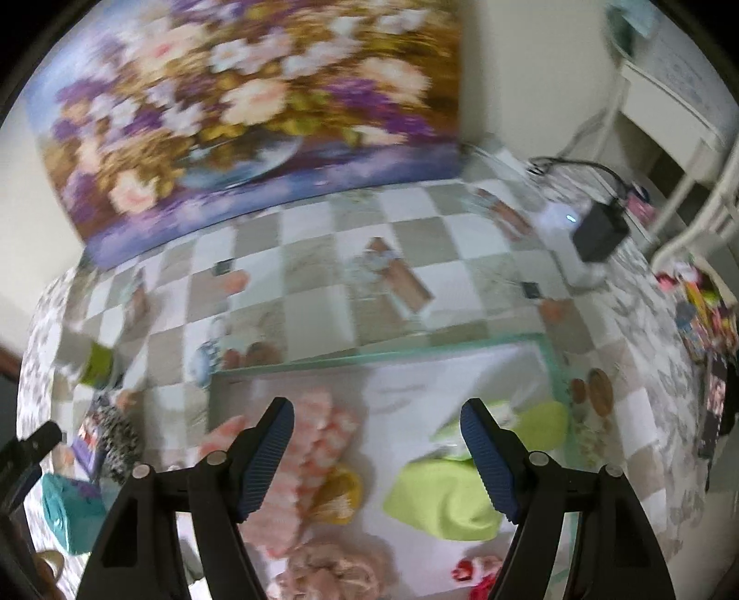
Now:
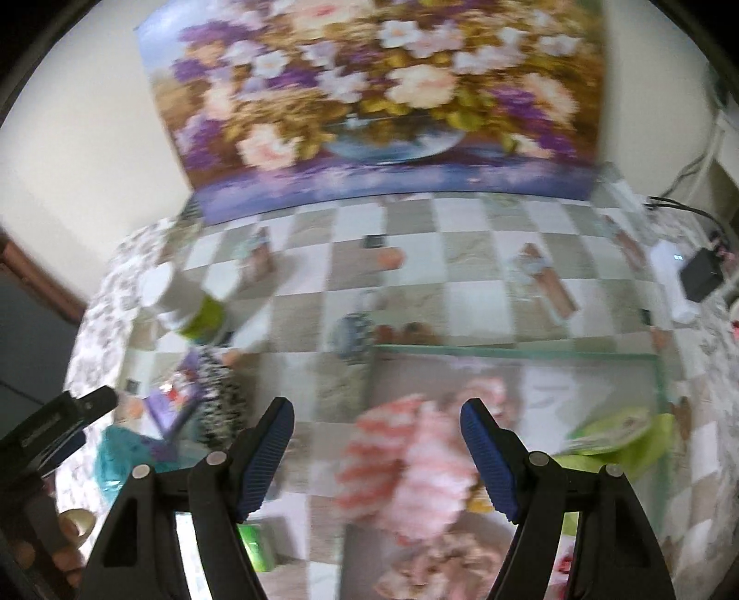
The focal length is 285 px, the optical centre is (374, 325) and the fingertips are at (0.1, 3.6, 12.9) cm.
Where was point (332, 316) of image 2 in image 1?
[191, 348]
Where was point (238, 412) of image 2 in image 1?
[130, 446]
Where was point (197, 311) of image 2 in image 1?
[87, 360]
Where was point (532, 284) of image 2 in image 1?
[377, 281]
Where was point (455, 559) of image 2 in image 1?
[323, 569]
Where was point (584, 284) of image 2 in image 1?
[444, 268]
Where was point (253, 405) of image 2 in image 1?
[144, 439]
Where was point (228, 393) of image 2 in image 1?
[118, 431]
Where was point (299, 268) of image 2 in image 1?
[166, 305]
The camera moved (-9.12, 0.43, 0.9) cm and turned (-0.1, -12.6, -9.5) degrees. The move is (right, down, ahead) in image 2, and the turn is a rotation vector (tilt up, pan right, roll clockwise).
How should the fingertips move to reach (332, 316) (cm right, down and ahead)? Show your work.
In image 1: (191, 348)
Lens distortion: too large to triangulate
Depth by eye ≈ 27.5 cm
Right of the camera = (x - centre x) * depth / focal length = (332 - 374) * 27.5 / 285 = -4.1 cm
Down from the camera = (y - centre y) * depth / focal length = (316 - 325) * 27.5 / 285 = -0.9 cm
Offset = (right, down, depth) - fingertips = (-4.1, -0.9, 27.5) - (0.1, 3.6, 12.9) = (-4.2, -4.5, 14.6) cm
Would the fingertips close on that exact spot? no
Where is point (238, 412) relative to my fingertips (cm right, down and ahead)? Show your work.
In image 1: (130, 446)
Lens distortion: too large to triangulate
Depth by eye ≈ 22.6 cm
Right of the camera ≈ -12.2 cm
Down from the camera ≈ 7.8 cm
Offset = (right, down, depth) - fingertips = (-12.2, 7.8, 22.6) - (0.1, 3.6, 12.9) = (-12.3, 4.2, 9.7) cm
Would the fingertips close on that exact spot? no
